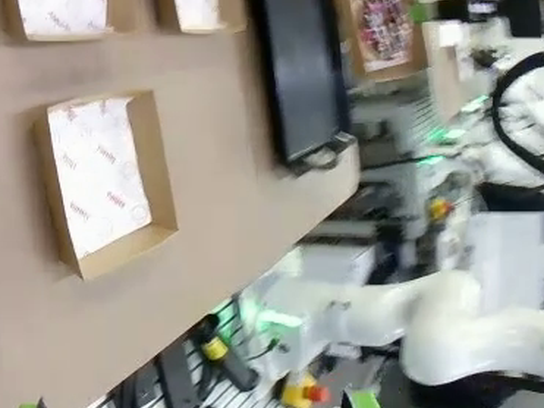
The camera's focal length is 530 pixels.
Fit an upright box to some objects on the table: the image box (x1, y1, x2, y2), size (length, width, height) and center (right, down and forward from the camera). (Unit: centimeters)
1. cardboard box: [35, 91, 177, 279]; [14.9, 13.9, 3.2]; [-14.0, -2.0, 44.3] cm

